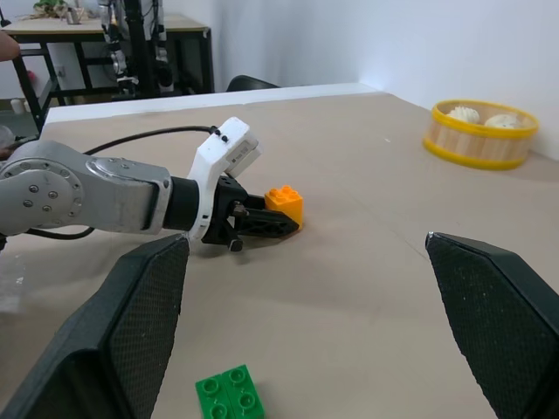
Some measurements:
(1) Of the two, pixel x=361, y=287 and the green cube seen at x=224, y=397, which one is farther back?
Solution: Pixel x=361, y=287
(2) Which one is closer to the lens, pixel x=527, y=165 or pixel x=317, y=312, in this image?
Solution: Pixel x=317, y=312
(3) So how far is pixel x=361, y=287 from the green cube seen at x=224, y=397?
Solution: 15.0 cm
